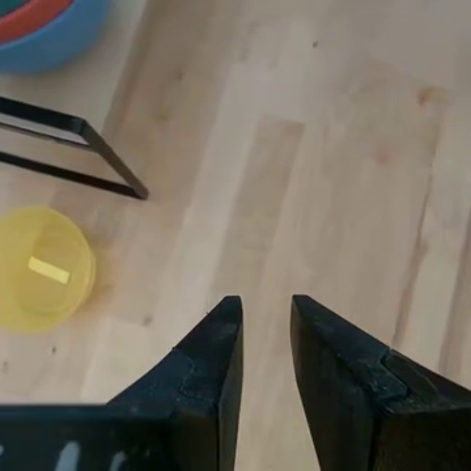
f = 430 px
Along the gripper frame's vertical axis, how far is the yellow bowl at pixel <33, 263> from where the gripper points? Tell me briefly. You'd move 4.6 inches down.
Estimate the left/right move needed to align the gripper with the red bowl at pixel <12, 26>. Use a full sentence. The left/right gap between the gripper fingers and the red bowl at pixel <12, 26> measures 5.3 inches left.
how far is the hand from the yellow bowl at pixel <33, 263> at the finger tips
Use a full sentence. The distance separating the yellow bowl at pixel <33, 263> from the fingertips is 15.5 inches.
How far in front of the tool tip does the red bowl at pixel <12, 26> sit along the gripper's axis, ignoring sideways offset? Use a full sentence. Counting only the direction the gripper points, the red bowl at pixel <12, 26> is ahead of the jaw tips by 6.5 inches.
